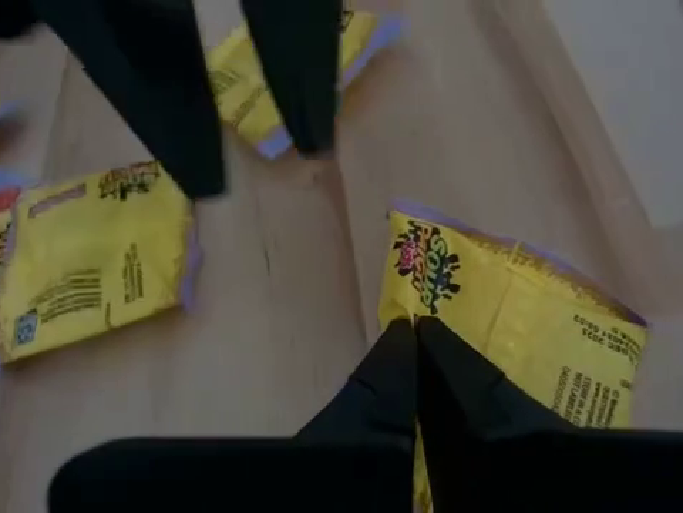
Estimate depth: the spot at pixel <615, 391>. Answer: 109mm
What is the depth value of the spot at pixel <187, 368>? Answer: 157mm
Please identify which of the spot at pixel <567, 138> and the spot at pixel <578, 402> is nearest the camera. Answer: The spot at pixel <578, 402>
